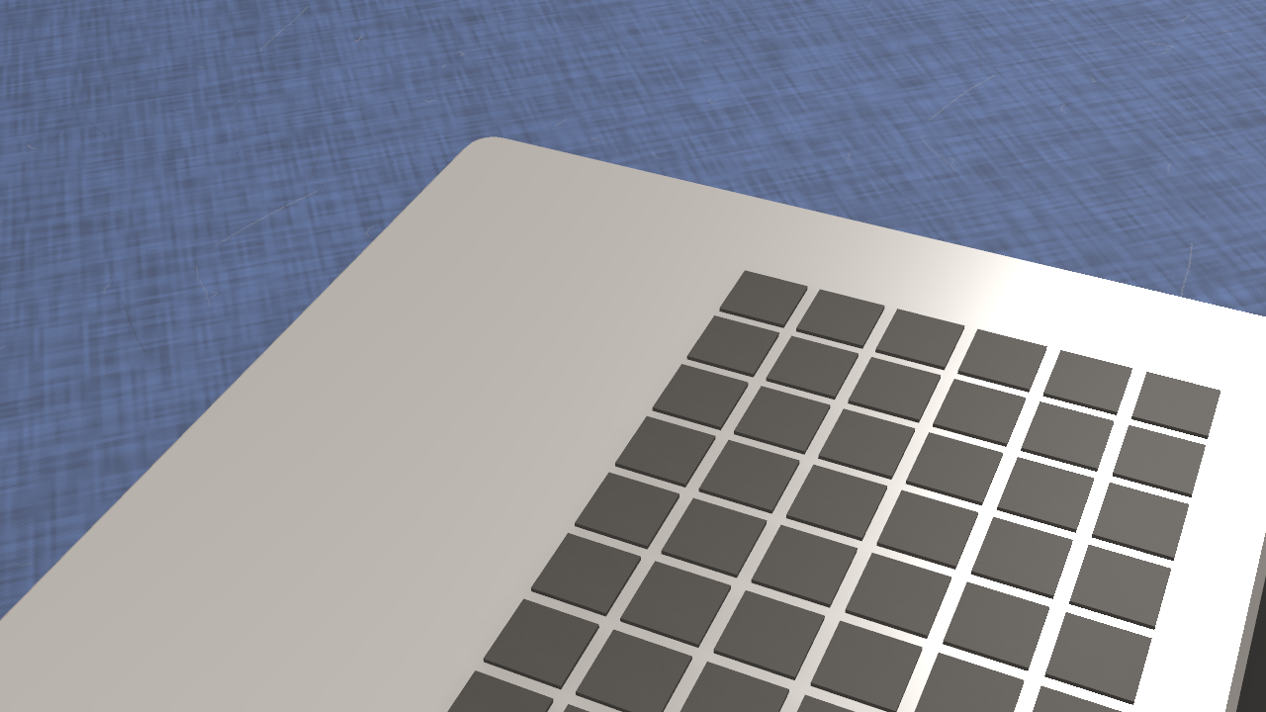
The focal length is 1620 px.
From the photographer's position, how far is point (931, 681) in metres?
0.293

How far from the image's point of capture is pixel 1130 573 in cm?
31.2

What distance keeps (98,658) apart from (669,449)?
12.0cm

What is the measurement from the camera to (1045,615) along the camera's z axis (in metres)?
0.304

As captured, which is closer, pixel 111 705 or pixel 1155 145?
pixel 111 705

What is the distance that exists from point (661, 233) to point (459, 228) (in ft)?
0.166

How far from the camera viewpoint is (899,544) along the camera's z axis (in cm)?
31.9

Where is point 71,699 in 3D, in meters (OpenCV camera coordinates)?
(-0.102, 0.062, 0.295)

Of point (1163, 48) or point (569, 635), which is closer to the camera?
point (569, 635)

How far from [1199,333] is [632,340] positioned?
0.129m

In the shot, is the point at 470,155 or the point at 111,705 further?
the point at 470,155

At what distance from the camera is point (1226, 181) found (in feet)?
1.434

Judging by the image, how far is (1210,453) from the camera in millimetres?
339

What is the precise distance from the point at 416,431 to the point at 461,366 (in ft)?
0.075

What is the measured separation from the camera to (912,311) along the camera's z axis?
1.238 feet

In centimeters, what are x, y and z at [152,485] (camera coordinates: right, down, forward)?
(-10.0, 2.7, 33.8)

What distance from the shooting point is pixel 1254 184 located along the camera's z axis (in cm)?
43.6

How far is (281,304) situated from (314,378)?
0.156 ft

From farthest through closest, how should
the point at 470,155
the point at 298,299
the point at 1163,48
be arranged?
the point at 1163,48 → the point at 470,155 → the point at 298,299

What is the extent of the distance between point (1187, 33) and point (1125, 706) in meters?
0.278

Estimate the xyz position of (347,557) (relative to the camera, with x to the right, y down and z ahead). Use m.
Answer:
(-0.056, 0.040, 0.321)

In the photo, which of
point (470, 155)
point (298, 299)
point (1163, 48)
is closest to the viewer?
point (298, 299)

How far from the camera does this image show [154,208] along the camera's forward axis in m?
0.438
